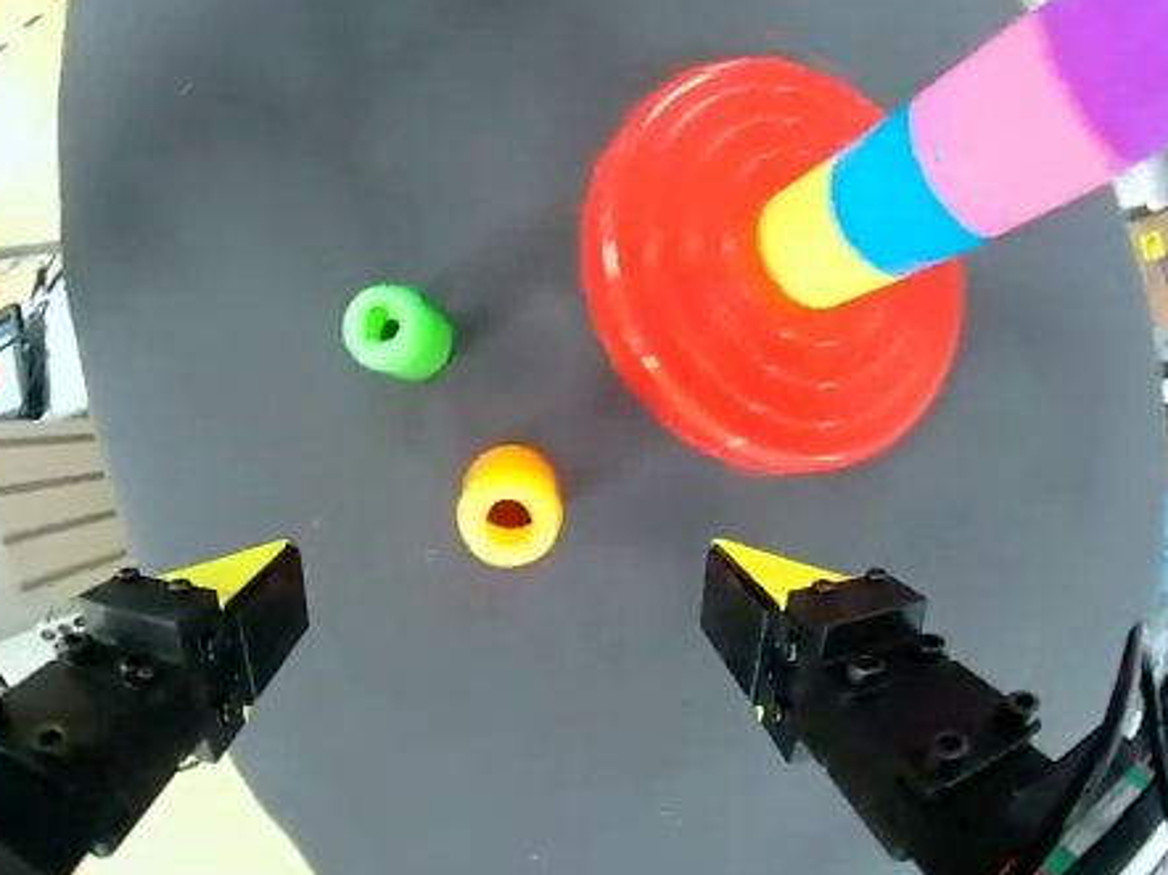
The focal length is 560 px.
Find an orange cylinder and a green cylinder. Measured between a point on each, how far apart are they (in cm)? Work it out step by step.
Orange cylinder: pixel (492, 503), depth ≈ 14.7 cm
Green cylinder: pixel (387, 331), depth ≈ 16.1 cm
Gap in the image plane ≈ 5.7 cm
Depth gap = 16.1 - 14.7 = 1.4 cm
Straight-line distance = √(gap in the image plane² + depth gap²) = √(5.7² + 1.4²) = 5.9 cm
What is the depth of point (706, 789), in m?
0.187
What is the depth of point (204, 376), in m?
0.204
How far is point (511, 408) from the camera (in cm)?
20.2
